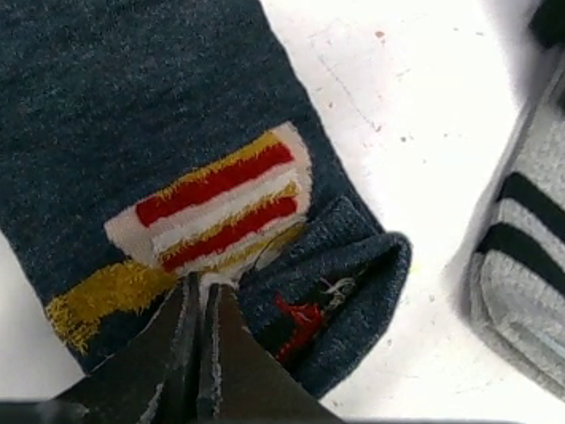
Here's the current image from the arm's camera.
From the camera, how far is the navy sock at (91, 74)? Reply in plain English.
Roughly 13.6 centimeters.
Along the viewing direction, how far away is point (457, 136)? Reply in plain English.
Looks like 20.1 centimeters.
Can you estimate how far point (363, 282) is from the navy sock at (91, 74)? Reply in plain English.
About 8.1 centimeters, straight-line.
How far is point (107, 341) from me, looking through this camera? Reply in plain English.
13.7 centimeters from the camera.
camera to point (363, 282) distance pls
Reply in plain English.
Roughly 15.6 centimeters.
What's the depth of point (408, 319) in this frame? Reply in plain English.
19.1 centimeters or so.
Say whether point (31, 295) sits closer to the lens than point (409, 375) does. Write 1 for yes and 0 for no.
1
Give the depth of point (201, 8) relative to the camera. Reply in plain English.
Depth: 14.9 centimeters.
